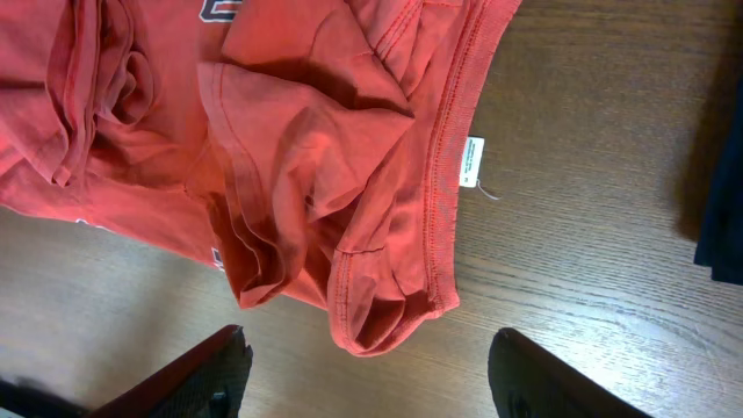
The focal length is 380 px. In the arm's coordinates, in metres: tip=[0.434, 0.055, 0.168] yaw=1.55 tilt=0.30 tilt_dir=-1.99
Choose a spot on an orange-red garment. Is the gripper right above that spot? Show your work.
Orange-red garment: pixel (240, 131)
Where the gripper would land: (440, 183)
Error right in the picture ≈ -0.127 m
Error up in the picture ≈ 0.034 m
Picture right, in the arm's axes = (cos(yaw), sin(yaw)) = (cos(1.55), sin(1.55)) = (0.021, 1.000)
Picture up, in the arm's axes = (-sin(yaw), cos(yaw)) = (-1.000, 0.021)
Move = error right * picture right + error up * picture up = -0.127 * (0.021, 1.000) + 0.034 * (-1.000, 0.021) = (-0.037, -0.126) m
New position = tip + move = (0.434, 0.055) + (-0.037, -0.126) = (0.397, -0.071) m
Distance to move = sqrt((-0.037)^2 + (-0.126)^2) = 0.131 m
Lined up (within 0.02 m)? 0.131 >= 0.02, so no
